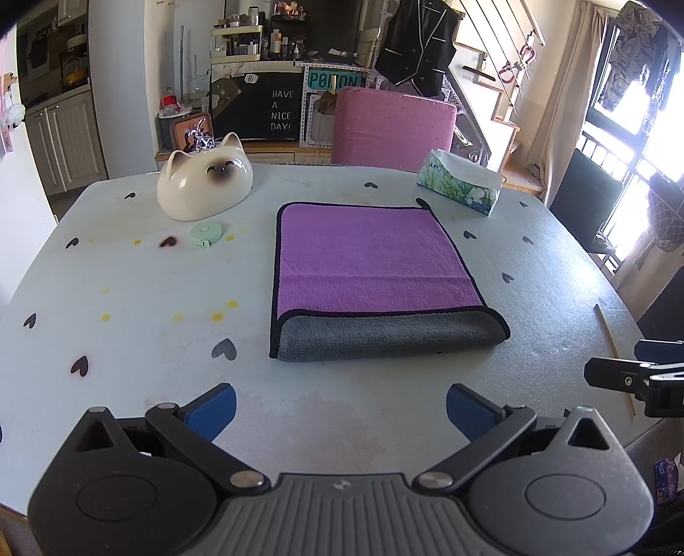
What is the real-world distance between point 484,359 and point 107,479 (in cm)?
38.7

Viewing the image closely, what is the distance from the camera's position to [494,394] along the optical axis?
0.330 metres

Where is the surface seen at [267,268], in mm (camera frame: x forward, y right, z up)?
(417, -98, 58)

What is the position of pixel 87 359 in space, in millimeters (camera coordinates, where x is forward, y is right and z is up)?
(286, -298, -57)

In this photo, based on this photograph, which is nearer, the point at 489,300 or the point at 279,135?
the point at 489,300

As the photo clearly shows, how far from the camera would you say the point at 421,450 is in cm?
28.2

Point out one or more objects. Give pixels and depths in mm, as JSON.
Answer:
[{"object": "pink chair", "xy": [393, 126], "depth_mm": 1598}, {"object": "tissue box", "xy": [460, 182], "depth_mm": 576}, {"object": "green tape measure", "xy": [206, 234], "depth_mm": 431}, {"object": "purple towel", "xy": [367, 256], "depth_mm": 452}, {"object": "table", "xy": [128, 278], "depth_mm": 374}]

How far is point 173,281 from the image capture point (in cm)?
38.2

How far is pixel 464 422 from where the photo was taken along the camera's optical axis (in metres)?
0.122

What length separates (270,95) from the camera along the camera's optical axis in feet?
5.280

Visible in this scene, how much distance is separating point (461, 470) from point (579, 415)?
0.048 metres

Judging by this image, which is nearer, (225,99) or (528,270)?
(528,270)

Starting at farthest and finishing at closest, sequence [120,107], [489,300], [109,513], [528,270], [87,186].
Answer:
[87,186] > [120,107] > [528,270] > [489,300] > [109,513]

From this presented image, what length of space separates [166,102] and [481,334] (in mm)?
2310

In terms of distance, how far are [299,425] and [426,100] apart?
6.187 feet

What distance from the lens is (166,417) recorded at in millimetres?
85

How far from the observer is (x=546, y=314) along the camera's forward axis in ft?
1.414

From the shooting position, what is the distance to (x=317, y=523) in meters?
0.048
